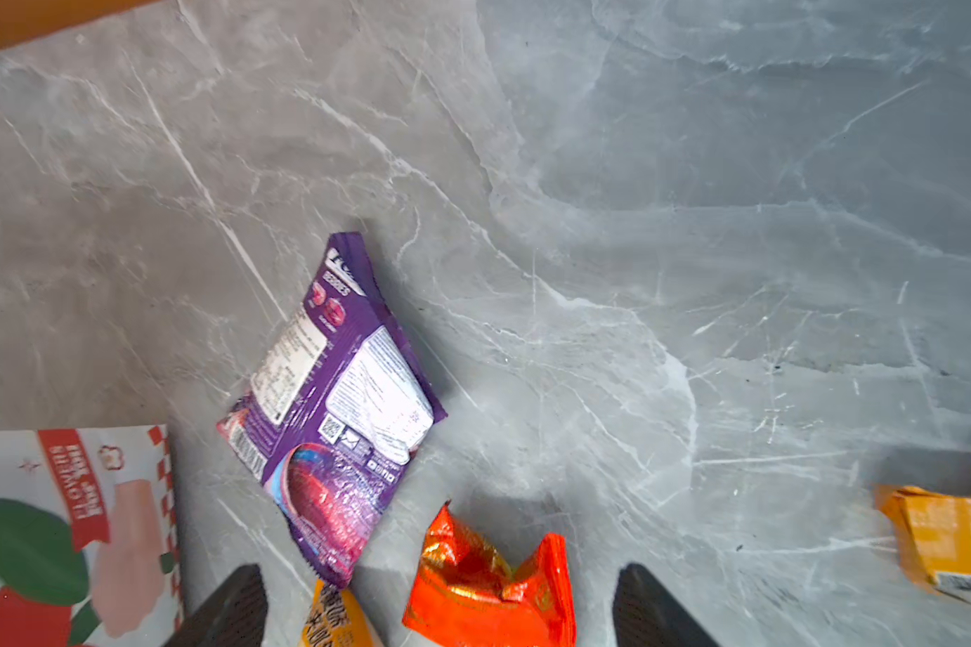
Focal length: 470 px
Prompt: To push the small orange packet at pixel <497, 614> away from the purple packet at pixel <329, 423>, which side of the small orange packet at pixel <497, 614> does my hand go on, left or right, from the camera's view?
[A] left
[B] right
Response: A

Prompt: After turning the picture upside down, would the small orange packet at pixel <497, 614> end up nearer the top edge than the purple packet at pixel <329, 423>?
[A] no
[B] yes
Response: B

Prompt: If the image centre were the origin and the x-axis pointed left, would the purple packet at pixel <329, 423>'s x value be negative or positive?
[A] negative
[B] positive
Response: B

